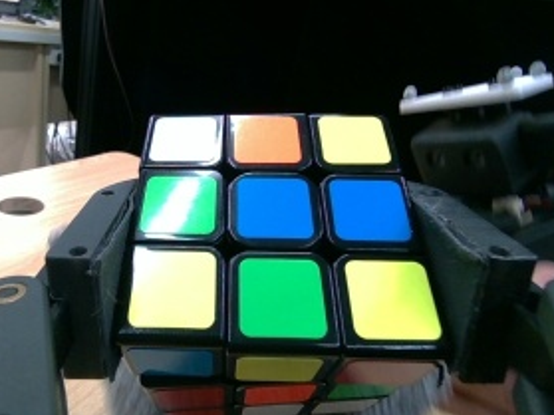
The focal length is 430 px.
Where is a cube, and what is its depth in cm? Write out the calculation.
Position in the image: (278, 243)
Endpoints: (126, 271), (424, 264)
Apparent size = √((424 − 126)² + (271 − 264)²) = 298 px
Real size ≈ 5.5 cm
Depth = focal length × real size ÷ apparent size = 430 × 5.5 ÷ 298 = 7.9 cm
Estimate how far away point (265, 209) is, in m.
0.088
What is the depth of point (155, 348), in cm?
7.4
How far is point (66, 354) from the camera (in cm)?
7.3
